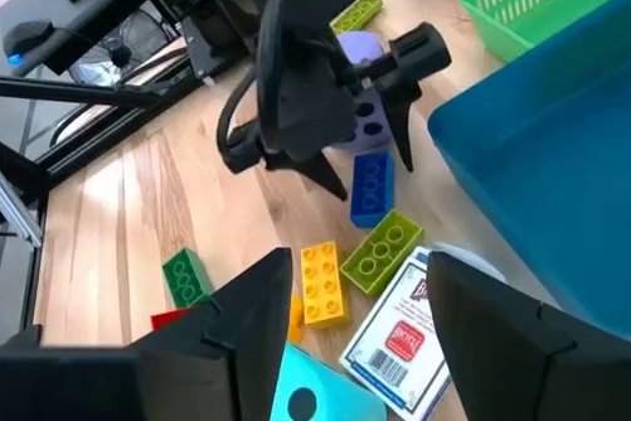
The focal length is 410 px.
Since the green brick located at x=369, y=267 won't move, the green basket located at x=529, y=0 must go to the left in the image to meet it.
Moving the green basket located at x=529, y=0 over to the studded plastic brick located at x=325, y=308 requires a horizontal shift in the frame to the left.
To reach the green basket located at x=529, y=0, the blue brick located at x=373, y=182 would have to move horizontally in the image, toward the right.
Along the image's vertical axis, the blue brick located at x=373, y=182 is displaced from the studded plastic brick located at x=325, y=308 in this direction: up.
